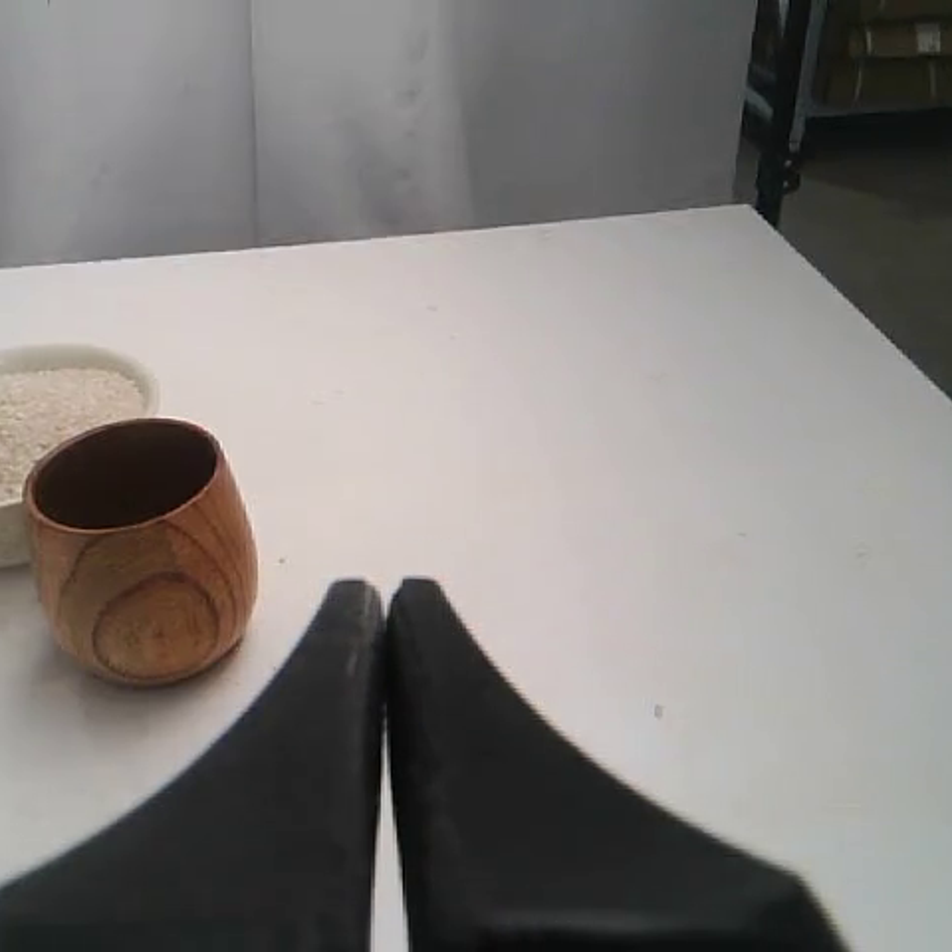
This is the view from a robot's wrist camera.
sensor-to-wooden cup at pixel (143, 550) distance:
309 mm
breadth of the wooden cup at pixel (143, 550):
72 mm
